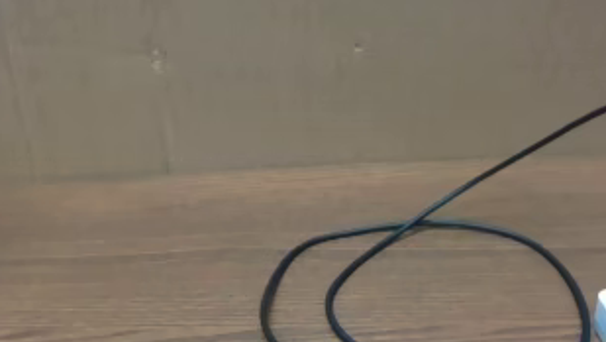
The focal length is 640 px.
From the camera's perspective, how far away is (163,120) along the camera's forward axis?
0.63m

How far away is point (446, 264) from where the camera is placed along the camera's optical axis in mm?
469

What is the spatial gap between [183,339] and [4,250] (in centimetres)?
22.0

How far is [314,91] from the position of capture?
0.62 metres

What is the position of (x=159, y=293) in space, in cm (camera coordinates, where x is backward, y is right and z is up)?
(-45.4, -10.5, -8.9)

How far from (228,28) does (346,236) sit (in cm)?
23.0

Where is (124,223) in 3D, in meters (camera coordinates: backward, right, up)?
(-0.559, -0.161, -0.047)

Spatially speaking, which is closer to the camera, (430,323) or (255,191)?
(430,323)

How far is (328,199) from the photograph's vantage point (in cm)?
57.4

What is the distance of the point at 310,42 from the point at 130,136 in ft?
0.68

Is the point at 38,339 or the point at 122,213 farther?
the point at 122,213

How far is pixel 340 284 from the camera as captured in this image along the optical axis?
17.74 inches

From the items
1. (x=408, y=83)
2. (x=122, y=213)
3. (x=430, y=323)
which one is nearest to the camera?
(x=430, y=323)

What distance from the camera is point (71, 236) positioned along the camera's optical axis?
54.2 centimetres

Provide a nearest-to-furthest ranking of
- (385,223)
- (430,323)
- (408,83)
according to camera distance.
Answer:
(430,323), (385,223), (408,83)

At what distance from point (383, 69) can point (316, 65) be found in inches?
2.46

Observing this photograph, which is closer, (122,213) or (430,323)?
(430,323)

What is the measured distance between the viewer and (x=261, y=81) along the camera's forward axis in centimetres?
61.6

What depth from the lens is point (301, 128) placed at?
63.3 cm

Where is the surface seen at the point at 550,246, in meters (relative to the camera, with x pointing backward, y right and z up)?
(-0.484, 0.182, -0.056)

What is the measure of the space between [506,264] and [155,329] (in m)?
0.25

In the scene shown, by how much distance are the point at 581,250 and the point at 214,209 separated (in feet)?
0.98

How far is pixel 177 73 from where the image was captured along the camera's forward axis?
616mm
